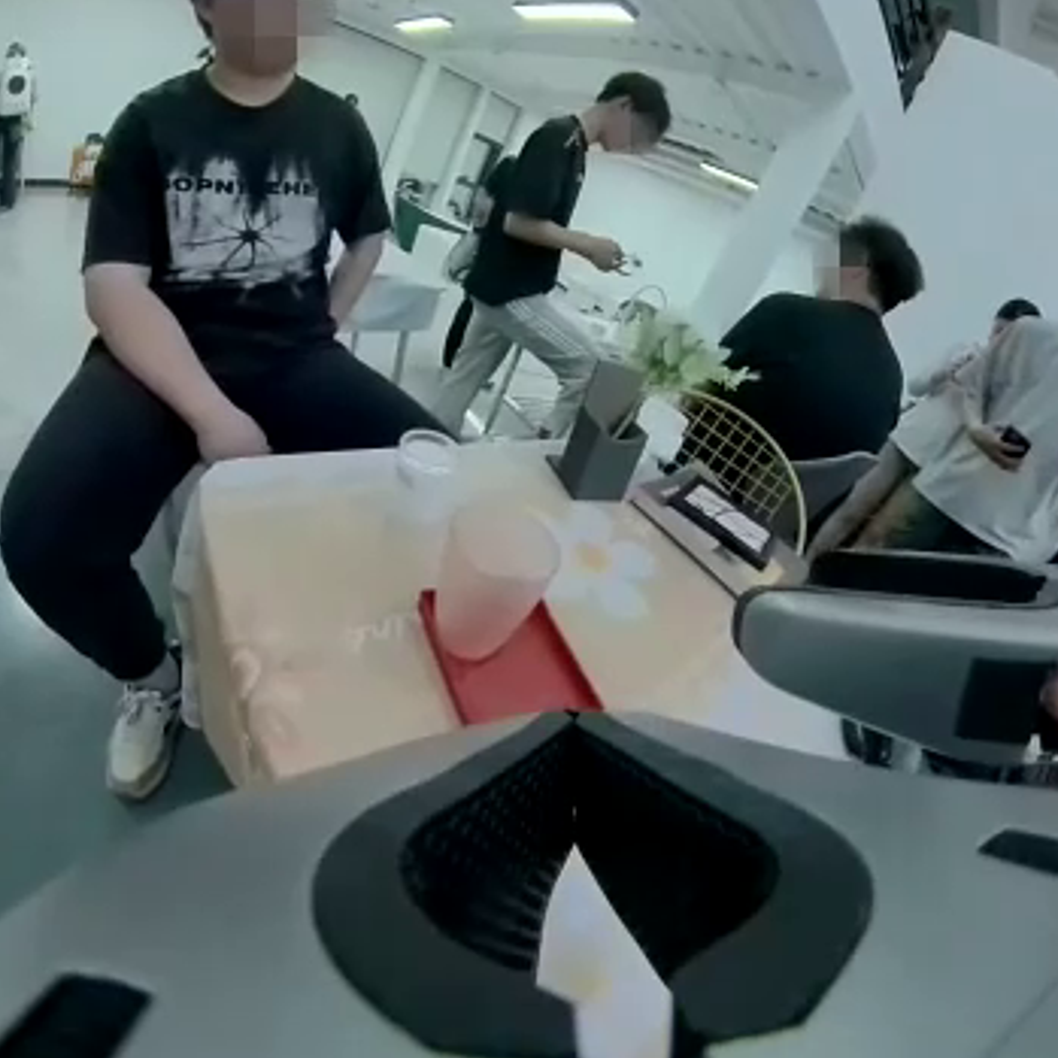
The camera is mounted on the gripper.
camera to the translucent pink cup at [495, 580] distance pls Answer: 26.7 centimetres
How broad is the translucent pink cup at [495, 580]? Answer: 6.7 centimetres
